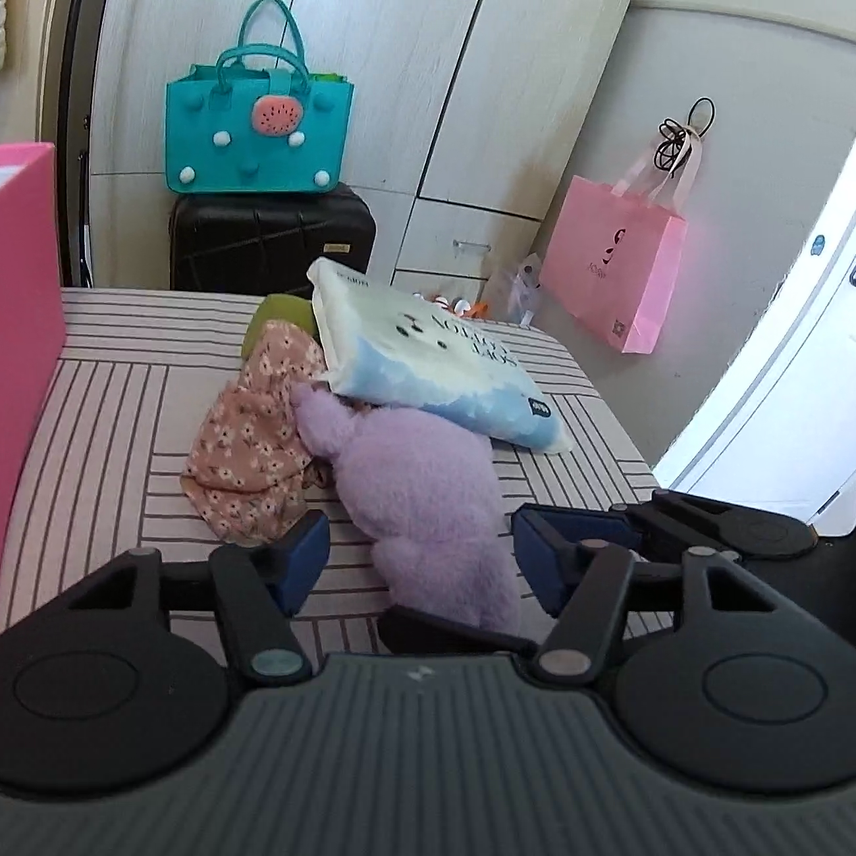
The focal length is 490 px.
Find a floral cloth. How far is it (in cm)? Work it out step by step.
Pixel: (257, 435)
Endpoints: (209, 408), (312, 459)
Size in pixels = sqrt((312 - 209)^2 + (459 - 408)^2) = 115 px
Physical size: about 4.4 cm
Distance = focal length * physical size / size in pixels = 490 * 4.4 / 115 = 18.7 cm
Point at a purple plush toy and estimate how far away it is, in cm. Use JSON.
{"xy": [415, 481], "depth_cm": 17.6}
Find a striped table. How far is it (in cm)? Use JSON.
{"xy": [106, 422], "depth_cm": 19.2}
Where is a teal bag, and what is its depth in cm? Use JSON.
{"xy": [257, 126], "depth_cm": 62.6}
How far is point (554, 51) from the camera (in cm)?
81.9
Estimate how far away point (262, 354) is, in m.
0.181
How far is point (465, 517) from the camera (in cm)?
17.7
